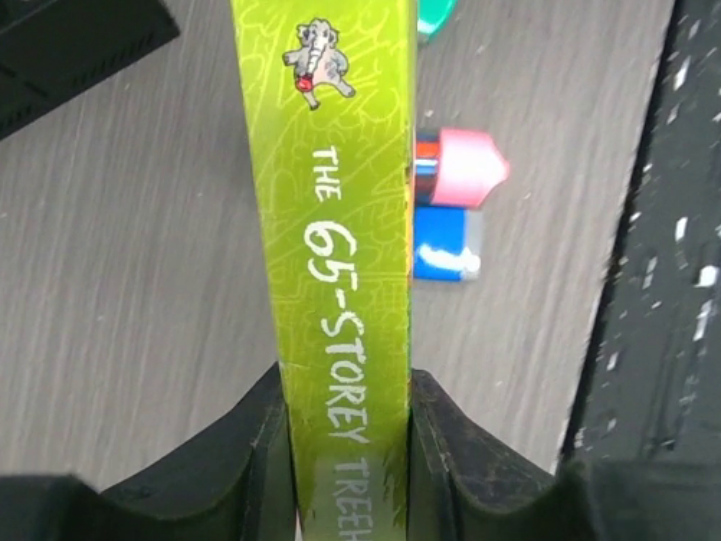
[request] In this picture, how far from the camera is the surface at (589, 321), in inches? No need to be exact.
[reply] 15
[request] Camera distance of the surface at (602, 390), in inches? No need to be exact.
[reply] 15
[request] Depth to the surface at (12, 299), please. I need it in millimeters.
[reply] 378
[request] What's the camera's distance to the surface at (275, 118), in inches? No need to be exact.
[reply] 3
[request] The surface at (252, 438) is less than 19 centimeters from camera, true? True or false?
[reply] True.
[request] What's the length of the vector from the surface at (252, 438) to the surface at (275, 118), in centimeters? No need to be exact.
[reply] 5
